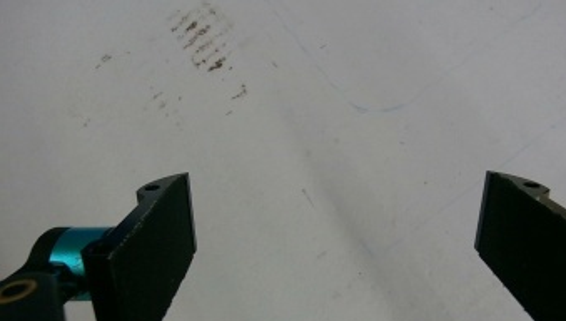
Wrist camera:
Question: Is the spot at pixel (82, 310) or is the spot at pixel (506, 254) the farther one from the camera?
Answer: The spot at pixel (82, 310).

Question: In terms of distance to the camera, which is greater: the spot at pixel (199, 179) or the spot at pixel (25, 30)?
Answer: The spot at pixel (25, 30).

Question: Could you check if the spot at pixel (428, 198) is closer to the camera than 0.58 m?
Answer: Yep.

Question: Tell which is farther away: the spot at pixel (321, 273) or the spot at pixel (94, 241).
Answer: The spot at pixel (321, 273).

